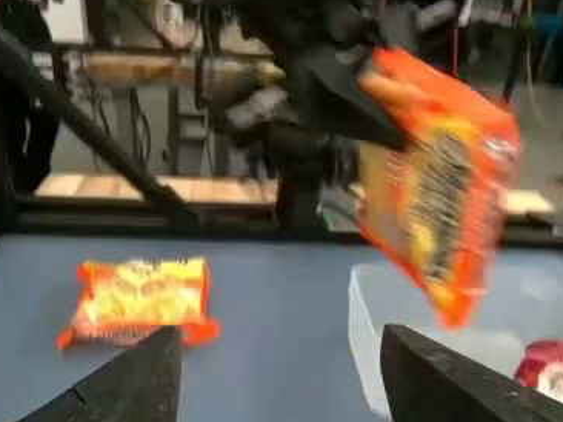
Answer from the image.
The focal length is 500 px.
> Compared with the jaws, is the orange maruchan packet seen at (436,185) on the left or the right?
Right.
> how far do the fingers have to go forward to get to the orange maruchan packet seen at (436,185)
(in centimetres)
17.4 centimeters.
